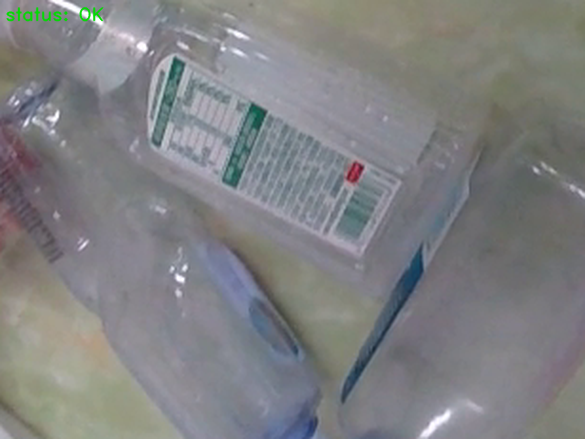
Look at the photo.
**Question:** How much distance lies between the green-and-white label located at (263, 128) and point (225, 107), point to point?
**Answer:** 0.012 m.

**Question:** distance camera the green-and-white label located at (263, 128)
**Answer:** 0.200 m.

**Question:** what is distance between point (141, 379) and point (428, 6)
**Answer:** 0.160 m.

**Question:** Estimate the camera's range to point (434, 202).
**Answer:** 0.196 m.

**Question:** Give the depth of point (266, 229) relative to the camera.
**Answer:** 0.216 m.

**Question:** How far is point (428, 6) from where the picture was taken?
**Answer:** 0.232 m.

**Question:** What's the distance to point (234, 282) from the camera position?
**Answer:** 0.270 m.

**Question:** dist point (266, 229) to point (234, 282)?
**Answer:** 0.059 m.

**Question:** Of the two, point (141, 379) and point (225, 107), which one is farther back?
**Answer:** Point (141, 379).

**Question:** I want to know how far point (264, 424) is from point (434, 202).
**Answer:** 0.115 m.

